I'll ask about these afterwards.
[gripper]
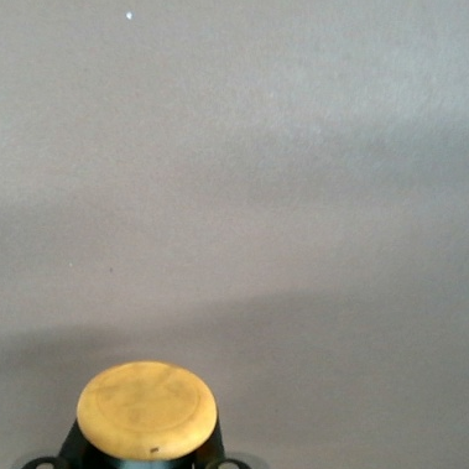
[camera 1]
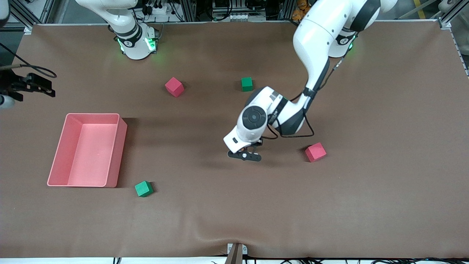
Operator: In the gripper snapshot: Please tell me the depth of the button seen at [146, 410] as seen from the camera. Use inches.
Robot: approximately 5.0 inches
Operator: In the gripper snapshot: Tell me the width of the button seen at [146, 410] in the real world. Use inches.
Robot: approximately 1.5 inches
